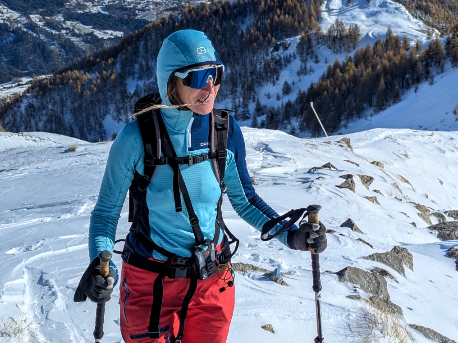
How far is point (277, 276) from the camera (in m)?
8.55
